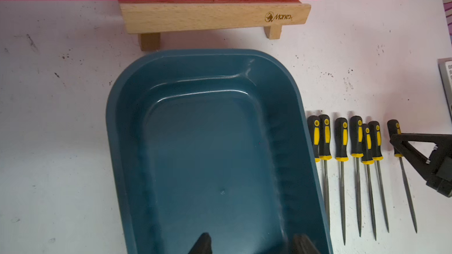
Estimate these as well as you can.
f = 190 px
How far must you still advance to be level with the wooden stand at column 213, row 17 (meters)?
0.142
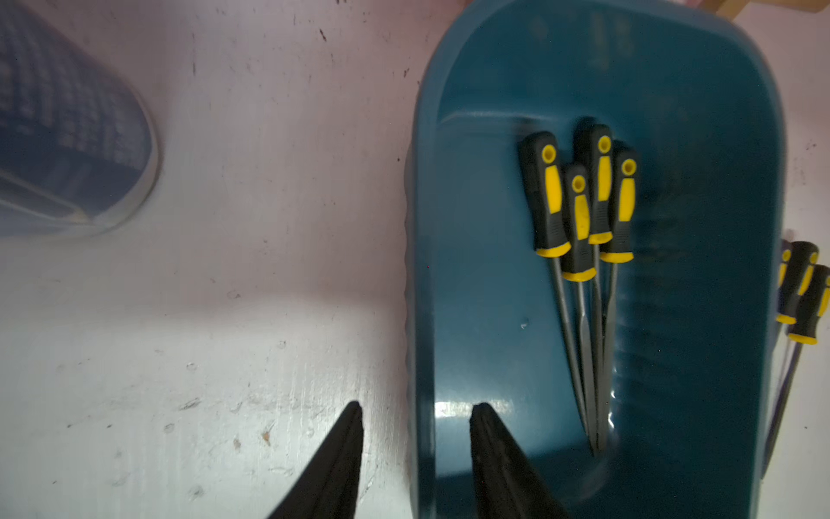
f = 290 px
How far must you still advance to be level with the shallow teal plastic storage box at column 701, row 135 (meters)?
0.089
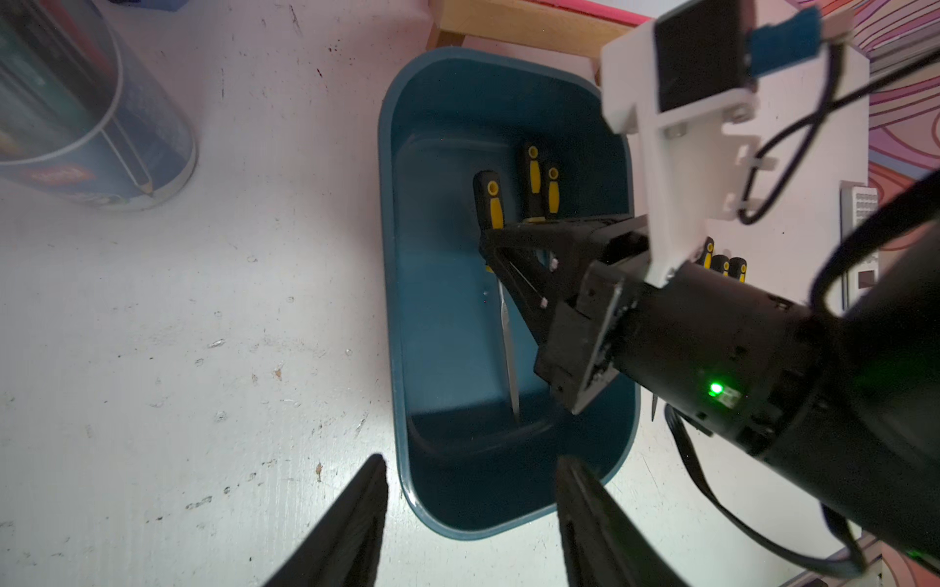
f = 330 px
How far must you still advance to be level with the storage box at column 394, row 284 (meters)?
0.078
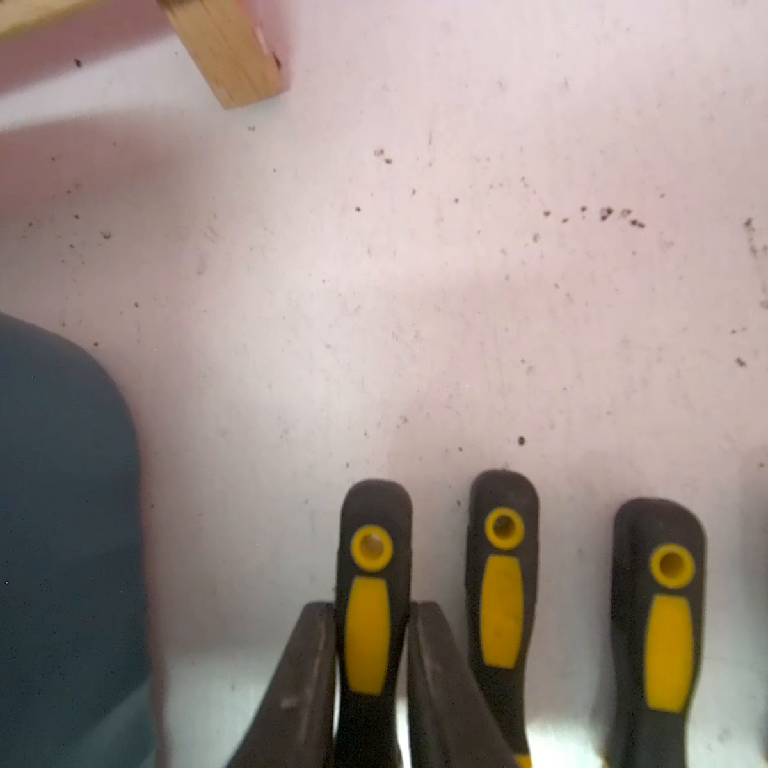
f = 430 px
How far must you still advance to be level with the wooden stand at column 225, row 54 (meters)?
0.079
